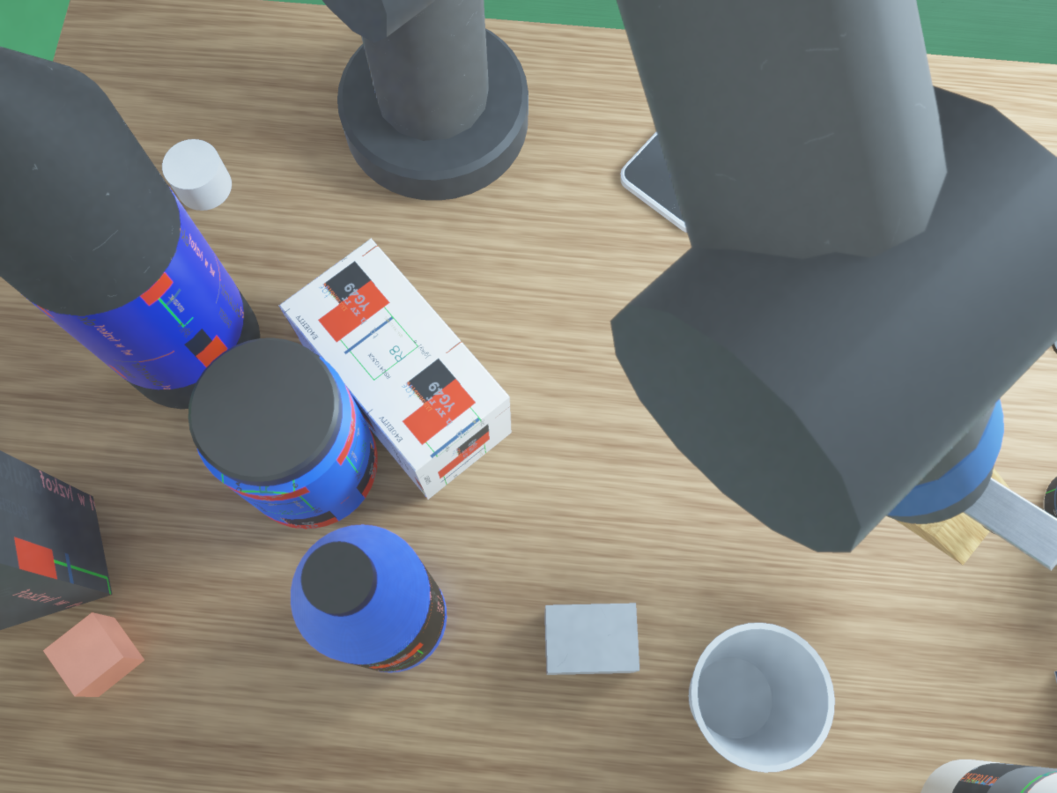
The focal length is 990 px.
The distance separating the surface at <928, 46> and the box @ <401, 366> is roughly 63 centimeters.
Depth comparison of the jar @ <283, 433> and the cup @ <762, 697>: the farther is the cup.
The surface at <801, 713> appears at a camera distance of 52 centimeters.
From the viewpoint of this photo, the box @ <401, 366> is 55 centimeters away.
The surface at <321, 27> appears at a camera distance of 71 centimeters.
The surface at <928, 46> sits 89 centimeters from the camera.
